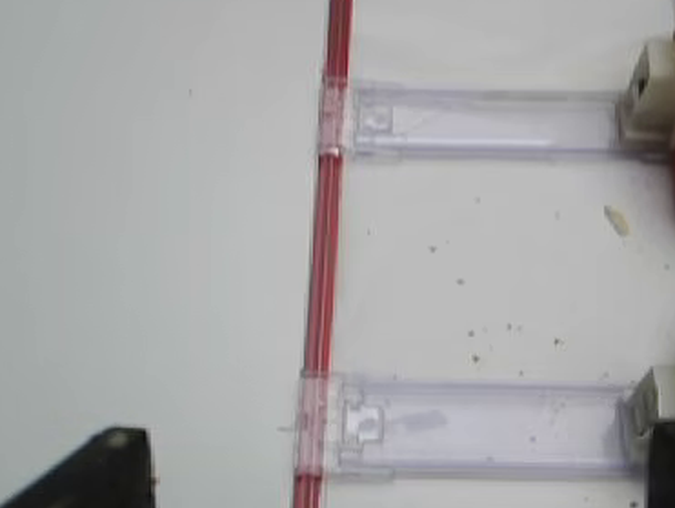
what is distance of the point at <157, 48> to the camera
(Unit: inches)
about 16.8 in
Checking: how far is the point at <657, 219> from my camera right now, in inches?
about 14.5 in
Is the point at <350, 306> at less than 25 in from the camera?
yes
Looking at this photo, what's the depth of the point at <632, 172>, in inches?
about 15.0 in
